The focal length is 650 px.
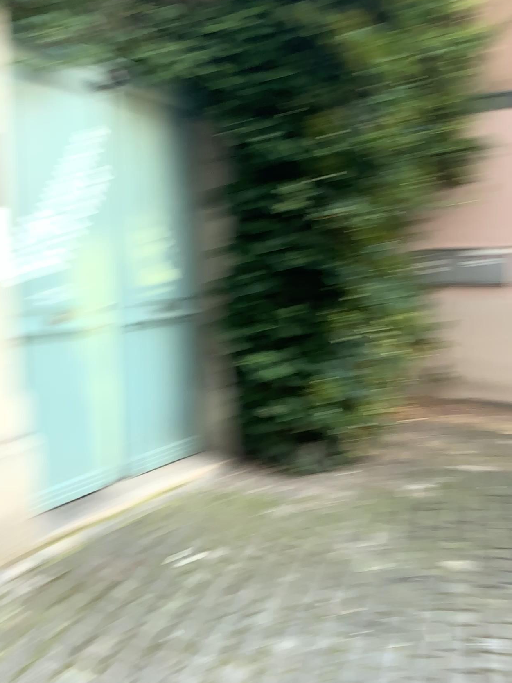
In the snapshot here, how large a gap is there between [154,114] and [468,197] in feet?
5.74

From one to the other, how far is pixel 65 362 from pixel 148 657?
1.66 m

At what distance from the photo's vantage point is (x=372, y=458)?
4.10 m

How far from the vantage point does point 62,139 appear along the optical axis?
10.5 ft

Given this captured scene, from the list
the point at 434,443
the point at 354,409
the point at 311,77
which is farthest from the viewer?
the point at 434,443

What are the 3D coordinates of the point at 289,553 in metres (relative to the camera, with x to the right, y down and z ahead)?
(0.14, 0.90, 2.78)

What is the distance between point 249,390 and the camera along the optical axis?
3873mm

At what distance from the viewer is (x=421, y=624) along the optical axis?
2.27 meters

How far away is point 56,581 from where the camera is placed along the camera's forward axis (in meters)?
2.56

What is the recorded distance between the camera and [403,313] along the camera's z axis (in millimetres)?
3574

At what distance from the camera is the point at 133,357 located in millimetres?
3448

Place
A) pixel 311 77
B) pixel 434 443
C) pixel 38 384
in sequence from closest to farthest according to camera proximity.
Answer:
1. pixel 38 384
2. pixel 311 77
3. pixel 434 443

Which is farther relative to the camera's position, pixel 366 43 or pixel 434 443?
pixel 434 443

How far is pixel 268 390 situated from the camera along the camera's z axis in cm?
395

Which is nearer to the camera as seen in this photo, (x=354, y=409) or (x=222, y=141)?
(x=222, y=141)

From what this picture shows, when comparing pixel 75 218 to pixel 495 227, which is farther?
pixel 495 227

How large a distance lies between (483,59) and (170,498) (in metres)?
3.02

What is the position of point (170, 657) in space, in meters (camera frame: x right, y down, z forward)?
(-0.26, 0.97, 2.02)

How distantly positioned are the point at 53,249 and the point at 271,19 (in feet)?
5.48

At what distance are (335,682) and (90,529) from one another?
59.8 inches

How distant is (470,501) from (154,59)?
2.78m

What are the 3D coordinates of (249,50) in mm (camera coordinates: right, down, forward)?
(-32, -1558, 3464)

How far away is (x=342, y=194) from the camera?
11.9 ft
